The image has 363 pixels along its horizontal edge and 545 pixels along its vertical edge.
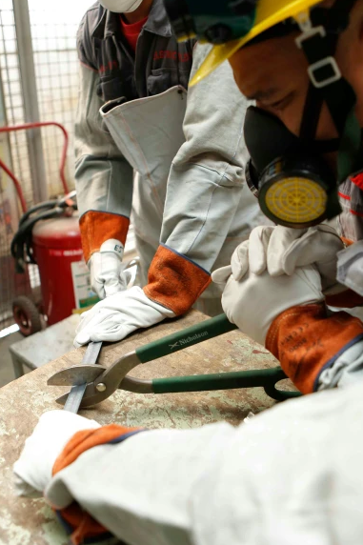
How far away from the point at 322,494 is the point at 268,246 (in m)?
0.69

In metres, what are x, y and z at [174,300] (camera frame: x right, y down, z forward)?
(-0.02, 0.08, 1.32)

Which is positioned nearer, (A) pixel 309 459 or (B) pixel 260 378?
(A) pixel 309 459

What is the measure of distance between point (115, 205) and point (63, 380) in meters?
0.79

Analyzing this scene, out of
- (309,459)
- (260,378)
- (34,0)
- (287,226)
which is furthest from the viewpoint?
(34,0)

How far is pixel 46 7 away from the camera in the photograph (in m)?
2.62

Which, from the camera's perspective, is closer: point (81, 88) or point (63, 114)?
point (81, 88)

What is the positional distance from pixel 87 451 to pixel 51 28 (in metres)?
2.61

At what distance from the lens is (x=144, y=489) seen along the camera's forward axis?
531mm

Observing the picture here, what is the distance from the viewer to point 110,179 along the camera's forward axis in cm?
170

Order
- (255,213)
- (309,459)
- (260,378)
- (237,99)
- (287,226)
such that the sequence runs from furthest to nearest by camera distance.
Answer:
1. (255,213)
2. (237,99)
3. (260,378)
4. (287,226)
5. (309,459)

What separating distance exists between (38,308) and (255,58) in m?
2.47

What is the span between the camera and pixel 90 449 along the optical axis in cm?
69

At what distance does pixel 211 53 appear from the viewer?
816mm

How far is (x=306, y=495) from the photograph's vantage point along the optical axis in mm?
390

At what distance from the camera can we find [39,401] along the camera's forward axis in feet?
3.55

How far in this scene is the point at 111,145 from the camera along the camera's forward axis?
1724mm

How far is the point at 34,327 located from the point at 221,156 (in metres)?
1.75

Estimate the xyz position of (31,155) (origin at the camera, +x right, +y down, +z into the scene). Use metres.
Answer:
(-0.87, -0.68, 2.86)

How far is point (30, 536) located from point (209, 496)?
0.47 meters

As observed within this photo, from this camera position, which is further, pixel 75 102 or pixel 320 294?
pixel 75 102

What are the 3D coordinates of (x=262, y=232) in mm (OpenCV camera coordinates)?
(180, -88, 1069)

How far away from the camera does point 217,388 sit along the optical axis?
1044 millimetres
